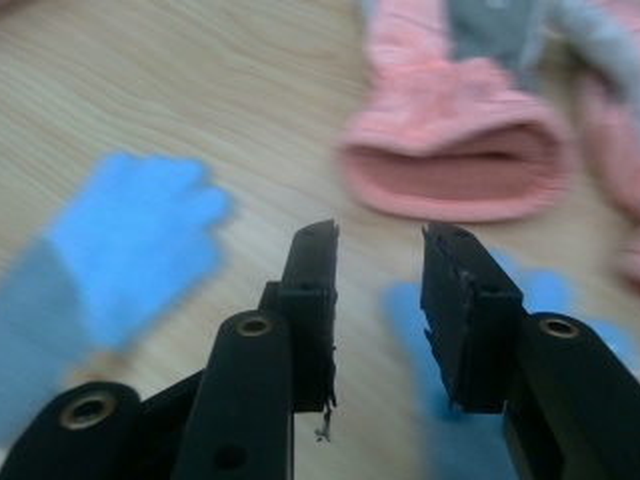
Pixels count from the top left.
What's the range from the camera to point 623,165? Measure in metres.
0.184 metres.
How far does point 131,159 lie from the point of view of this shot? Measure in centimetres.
22.8 centimetres.
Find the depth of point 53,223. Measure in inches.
8.4 inches.
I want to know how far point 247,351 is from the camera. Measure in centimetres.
6.4 centimetres.
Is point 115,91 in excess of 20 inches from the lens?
Nope.
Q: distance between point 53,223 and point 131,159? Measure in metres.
0.048 metres.
